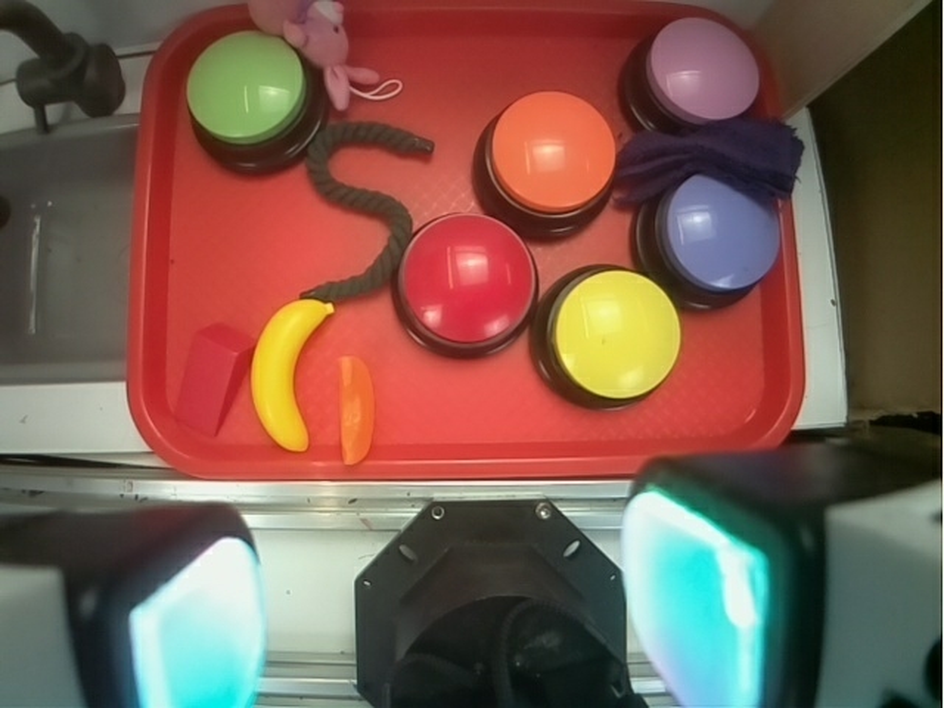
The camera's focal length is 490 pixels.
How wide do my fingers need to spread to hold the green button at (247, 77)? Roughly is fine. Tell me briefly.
7 cm or so.

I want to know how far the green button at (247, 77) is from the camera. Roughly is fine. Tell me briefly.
27 cm from the camera.

